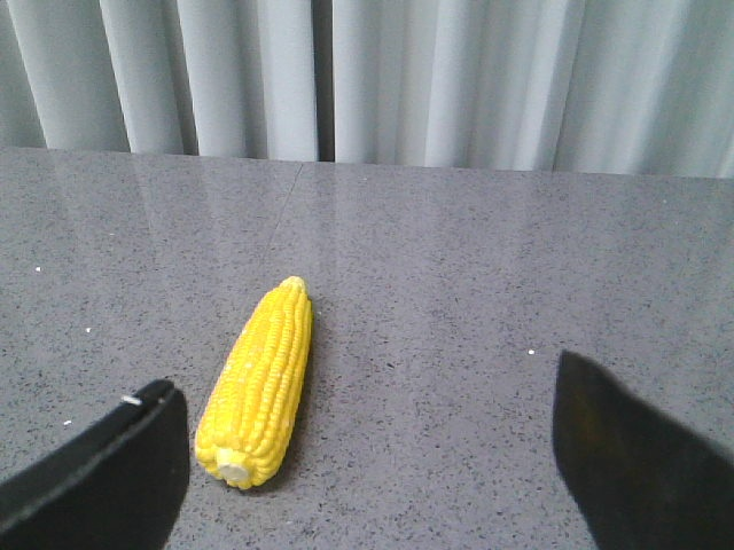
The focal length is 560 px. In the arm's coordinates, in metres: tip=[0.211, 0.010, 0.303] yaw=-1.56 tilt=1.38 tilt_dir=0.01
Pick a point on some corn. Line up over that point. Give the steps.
Corn: at (246, 426)
Going straight down, the gripper lands: below the image
Error right in the image ≈ -0.071 m
Error up in the image ≈ 0.128 m
Image right, in the arm's axes = (cos(yaw), sin(yaw)) = (cos(-1.56), sin(-1.56)) = (0.011, -1.000)
Image up, in the arm's axes = (-sin(yaw), cos(yaw)) = (1.000, 0.011)
Move = error right · image right + error up · image up = -0.071 · (0.011, -1.000) + 0.128 · (1.000, 0.011) = (0.127, 0.072) m
New position = tip + move = (0.211, 0.010) + (0.127, 0.072) = (0.338, 0.082) m
Distance to move = √(0.127² + 0.072²) = 0.146 m
Lined up to begin with (within 0.02 m)? 0.146 ≥ 0.02, so no
